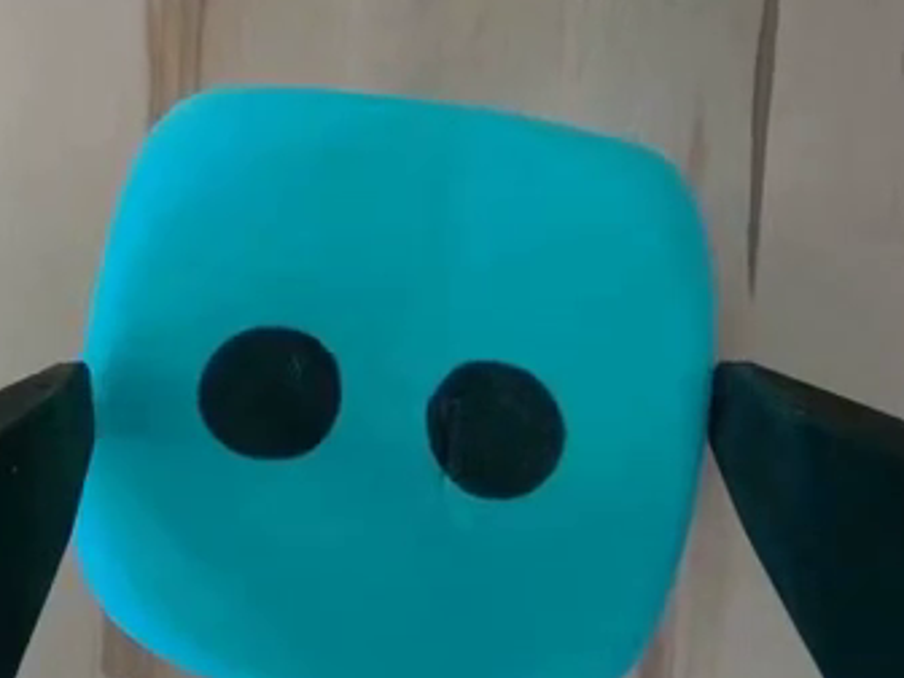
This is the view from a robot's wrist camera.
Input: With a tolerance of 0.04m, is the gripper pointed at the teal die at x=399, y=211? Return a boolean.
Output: True
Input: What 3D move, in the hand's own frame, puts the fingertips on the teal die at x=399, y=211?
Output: 0.001m to the left, then 0.022m up, then 0.007m forward
